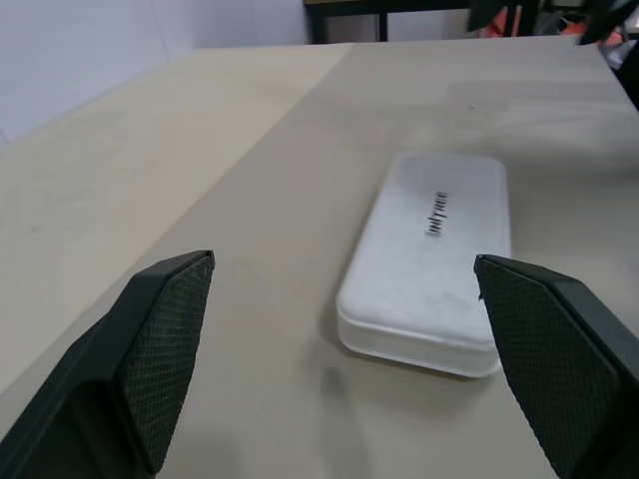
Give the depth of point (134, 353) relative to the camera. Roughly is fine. 6 centimetres
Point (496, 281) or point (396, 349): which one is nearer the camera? point (496, 281)
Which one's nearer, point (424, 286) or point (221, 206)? point (424, 286)
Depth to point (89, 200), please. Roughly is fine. 36 centimetres
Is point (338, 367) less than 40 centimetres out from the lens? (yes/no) yes
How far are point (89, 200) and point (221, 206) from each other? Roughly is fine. 14 centimetres
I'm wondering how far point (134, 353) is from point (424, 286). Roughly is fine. 16 centimetres
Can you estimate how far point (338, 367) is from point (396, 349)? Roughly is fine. 3 centimetres
